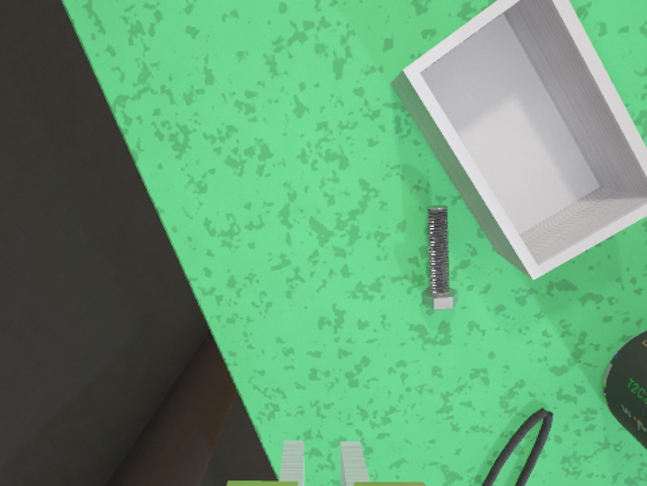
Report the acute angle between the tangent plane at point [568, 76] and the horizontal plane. 90 deg
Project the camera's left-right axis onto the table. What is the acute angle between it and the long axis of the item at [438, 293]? 84 deg
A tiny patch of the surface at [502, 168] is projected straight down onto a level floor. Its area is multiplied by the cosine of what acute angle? 0 deg
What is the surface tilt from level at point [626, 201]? 90 deg
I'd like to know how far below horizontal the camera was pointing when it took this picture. 75 deg
